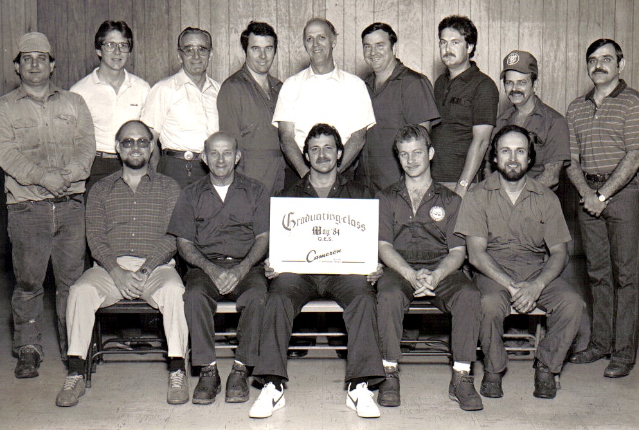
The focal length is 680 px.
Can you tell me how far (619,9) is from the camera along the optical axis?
7395 mm

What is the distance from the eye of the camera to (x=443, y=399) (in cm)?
368

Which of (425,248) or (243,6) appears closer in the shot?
(425,248)

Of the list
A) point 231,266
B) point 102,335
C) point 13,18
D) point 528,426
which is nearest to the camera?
point 528,426

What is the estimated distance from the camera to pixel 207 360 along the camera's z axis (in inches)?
144

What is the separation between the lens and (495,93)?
4367 millimetres

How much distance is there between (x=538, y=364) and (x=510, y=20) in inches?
184

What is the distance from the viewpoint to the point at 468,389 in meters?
3.56

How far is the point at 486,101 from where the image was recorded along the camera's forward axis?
14.3 feet

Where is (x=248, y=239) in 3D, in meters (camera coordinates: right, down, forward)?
(-0.42, 0.14, 4.07)

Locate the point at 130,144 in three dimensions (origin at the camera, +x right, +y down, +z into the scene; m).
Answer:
(-1.16, -0.43, 4.17)

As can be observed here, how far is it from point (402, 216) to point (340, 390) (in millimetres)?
1060

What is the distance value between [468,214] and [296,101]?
136 cm

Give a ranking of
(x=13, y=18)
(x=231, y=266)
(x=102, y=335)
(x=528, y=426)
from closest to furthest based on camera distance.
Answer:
(x=528, y=426), (x=231, y=266), (x=102, y=335), (x=13, y=18)

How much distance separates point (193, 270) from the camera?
13.0 feet

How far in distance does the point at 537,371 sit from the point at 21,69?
11.7ft

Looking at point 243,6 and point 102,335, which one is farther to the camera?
point 243,6

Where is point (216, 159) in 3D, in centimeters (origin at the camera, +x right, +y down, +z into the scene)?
(-61, -33, 404)

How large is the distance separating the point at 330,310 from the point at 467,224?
3.11 feet

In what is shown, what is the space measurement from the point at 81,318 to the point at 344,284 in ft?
4.78

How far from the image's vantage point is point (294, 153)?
441cm

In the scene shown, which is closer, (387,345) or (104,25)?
(387,345)

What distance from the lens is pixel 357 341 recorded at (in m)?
3.55
